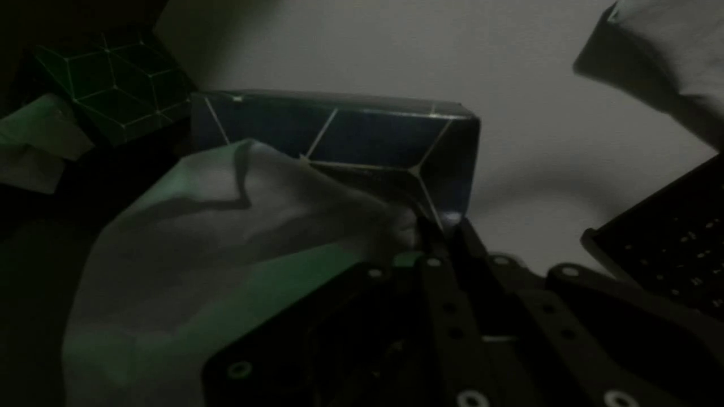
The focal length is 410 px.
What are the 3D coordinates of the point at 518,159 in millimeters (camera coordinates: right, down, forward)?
(137, -41, 368)

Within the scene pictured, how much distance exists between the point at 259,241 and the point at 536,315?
101 mm

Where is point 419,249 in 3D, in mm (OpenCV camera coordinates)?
(21, 16, 156)

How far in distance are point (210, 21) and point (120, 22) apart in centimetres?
12.4

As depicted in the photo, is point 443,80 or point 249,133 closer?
point 249,133

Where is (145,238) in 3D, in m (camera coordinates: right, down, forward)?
(-0.079, 0.012, 0.151)

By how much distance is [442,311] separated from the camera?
0.10m

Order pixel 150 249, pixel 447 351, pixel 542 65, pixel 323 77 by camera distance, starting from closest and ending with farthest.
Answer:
pixel 447 351 → pixel 150 249 → pixel 542 65 → pixel 323 77

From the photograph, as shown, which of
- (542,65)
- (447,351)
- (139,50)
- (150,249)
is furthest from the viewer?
(139,50)

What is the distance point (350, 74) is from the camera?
38.8 cm

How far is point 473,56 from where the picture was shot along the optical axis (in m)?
0.34

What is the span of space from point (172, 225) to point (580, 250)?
361mm

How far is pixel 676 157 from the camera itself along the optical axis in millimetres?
318

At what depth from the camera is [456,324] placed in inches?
3.64

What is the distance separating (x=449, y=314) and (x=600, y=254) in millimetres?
346

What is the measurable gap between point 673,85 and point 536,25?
102 mm

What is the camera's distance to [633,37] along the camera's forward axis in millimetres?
272

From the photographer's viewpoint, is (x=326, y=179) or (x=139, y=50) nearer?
(x=326, y=179)

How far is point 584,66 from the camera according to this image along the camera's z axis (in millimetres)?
312

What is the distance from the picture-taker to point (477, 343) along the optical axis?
0.09 metres

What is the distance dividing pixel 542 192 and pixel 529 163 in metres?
0.03

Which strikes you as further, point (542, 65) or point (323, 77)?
point (323, 77)

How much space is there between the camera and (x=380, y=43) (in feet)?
1.19
